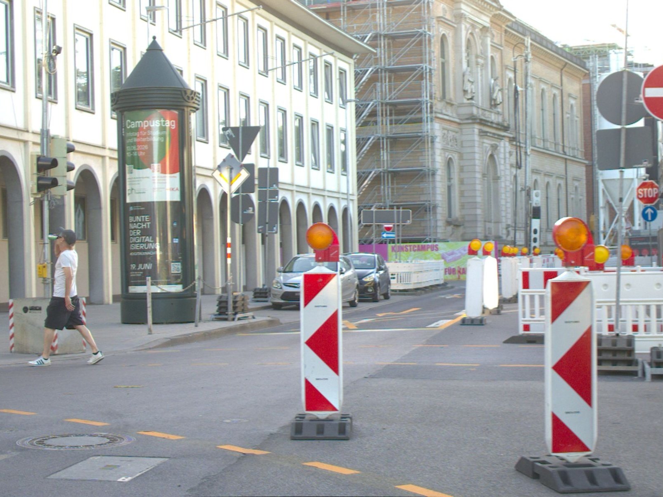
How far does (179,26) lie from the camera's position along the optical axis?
4447 cm

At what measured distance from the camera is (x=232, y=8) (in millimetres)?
50620

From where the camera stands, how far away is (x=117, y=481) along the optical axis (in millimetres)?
8658

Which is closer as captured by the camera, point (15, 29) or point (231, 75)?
point (15, 29)

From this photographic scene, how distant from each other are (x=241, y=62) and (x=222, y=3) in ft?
8.97

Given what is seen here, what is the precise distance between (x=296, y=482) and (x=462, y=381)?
6.12 metres

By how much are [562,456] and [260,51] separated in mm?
46460

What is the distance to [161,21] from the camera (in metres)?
41.8

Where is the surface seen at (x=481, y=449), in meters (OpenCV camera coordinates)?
(1.03, 1.37, 9.75)

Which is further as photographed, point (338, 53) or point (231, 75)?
point (338, 53)

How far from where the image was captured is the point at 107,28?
127 feet

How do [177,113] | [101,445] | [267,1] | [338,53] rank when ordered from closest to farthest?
1. [101,445]
2. [177,113]
3. [267,1]
4. [338,53]

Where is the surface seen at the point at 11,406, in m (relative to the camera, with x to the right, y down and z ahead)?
(-2.82, 1.38, 12.47)

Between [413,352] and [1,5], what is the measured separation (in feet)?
57.3

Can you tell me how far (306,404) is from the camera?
12434mm

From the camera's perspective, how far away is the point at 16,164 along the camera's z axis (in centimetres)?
3814

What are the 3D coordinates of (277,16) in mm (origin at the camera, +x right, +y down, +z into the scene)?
(-2132, -9084, 55804)

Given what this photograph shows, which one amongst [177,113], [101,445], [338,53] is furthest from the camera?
[338,53]

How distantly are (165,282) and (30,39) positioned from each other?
32.6ft

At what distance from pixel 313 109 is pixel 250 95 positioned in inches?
367

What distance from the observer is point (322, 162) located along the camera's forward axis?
6202 cm

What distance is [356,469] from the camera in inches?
355

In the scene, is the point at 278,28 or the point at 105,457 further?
the point at 278,28
